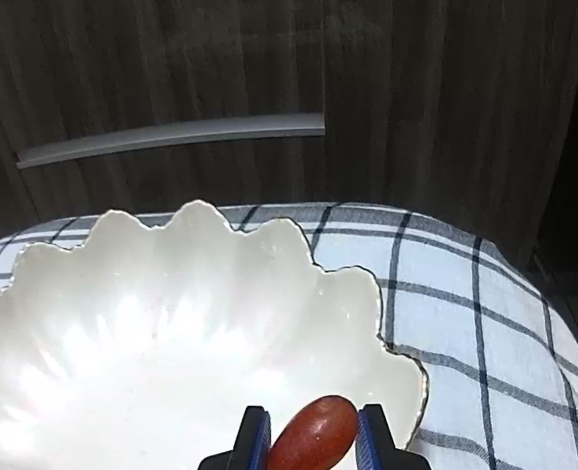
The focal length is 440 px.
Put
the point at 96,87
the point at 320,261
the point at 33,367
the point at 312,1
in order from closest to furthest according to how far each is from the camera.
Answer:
the point at 33,367 < the point at 320,261 < the point at 312,1 < the point at 96,87

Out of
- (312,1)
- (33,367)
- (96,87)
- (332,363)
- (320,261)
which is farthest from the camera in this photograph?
(96,87)

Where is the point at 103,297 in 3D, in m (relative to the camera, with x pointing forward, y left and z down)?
(0.275, 0.125, 0.039)

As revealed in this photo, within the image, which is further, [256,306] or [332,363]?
[256,306]

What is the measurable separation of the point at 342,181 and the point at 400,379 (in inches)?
23.65

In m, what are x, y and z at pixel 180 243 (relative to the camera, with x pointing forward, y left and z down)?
(0.276, 0.069, 0.004)

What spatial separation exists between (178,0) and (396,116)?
14.92 inches

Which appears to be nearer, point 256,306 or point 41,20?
point 256,306

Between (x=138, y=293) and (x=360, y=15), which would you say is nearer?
(x=138, y=293)

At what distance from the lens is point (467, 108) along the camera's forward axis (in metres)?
0.646

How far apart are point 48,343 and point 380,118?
0.575 metres

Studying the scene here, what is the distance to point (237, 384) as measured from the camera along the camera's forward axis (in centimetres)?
24.1

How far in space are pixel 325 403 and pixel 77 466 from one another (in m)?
0.179

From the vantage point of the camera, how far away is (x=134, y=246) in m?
0.279

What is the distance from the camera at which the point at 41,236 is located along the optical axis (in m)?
0.388

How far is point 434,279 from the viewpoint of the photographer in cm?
29.4

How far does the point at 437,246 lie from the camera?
32.2cm

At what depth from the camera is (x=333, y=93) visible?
0.654 m

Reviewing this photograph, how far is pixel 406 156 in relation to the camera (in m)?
0.711

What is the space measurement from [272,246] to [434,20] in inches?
19.66

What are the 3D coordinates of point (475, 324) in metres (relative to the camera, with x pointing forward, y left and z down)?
(0.257, -0.118, 0.055)

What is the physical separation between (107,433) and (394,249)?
23.5 centimetres

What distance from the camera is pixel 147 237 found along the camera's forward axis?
0.279m
